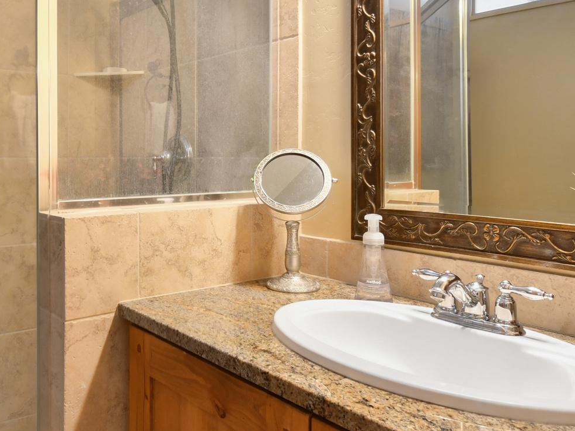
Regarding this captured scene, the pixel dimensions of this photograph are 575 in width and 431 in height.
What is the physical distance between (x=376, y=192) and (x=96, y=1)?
0.82m

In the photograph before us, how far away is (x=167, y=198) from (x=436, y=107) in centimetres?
66

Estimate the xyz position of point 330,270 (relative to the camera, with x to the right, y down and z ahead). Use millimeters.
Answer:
(99, 140, 1501)

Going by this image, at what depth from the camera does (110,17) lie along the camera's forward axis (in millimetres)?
1174

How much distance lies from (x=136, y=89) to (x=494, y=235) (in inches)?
33.0

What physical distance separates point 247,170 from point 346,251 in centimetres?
35

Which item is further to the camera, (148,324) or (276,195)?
(276,195)

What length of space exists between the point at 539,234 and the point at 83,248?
893 millimetres

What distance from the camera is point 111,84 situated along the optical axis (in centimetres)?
119

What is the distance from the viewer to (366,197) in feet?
4.61

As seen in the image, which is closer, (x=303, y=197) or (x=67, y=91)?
(x=67, y=91)

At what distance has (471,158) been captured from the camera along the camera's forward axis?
122cm

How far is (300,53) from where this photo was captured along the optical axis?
4.99 feet

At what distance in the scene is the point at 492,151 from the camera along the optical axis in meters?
1.19

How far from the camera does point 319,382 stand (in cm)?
83

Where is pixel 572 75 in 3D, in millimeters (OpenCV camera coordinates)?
(498, -262, 1083)

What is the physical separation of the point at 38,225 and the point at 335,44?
0.90 m

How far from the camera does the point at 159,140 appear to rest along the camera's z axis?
131 cm

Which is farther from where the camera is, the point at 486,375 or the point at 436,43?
the point at 436,43

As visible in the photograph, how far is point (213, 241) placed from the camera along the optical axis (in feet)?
4.43

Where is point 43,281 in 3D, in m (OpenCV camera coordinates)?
(-0.55, 0.15, 1.13)
